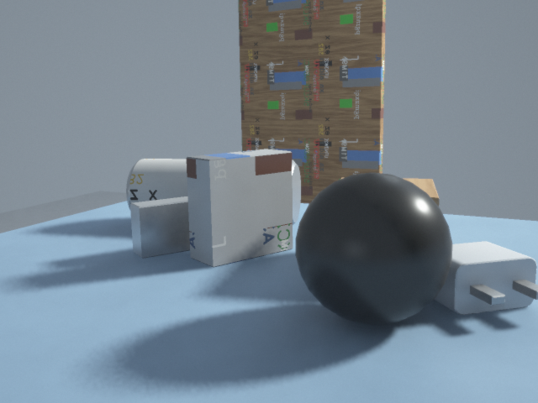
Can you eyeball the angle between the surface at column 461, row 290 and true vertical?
0 degrees
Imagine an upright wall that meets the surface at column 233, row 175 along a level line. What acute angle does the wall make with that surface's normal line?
90 degrees
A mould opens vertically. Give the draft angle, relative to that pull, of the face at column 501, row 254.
90 degrees
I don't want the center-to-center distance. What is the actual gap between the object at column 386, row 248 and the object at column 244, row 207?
7.7 cm
